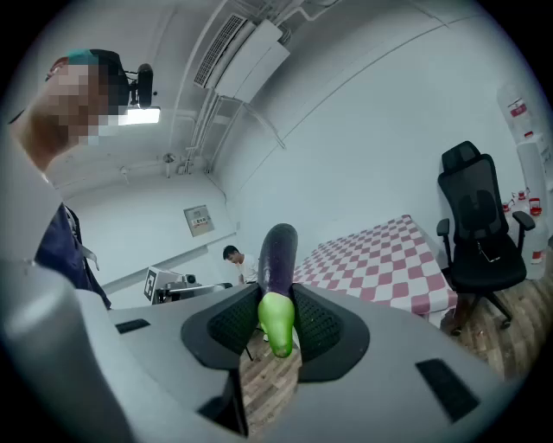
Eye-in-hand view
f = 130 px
> What depth does the camera see the surface at (378,284) at? Report lengths in feet.
about 1.5 feet
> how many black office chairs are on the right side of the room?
one
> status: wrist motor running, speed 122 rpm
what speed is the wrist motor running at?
122 rpm
> Give an estimate of the distance between the surface at (189,252) and the surface at (241,206). Report lengths in feet.
about 4.3 feet
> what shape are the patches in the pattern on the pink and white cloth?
square
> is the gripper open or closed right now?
it's closed around the eggplant.
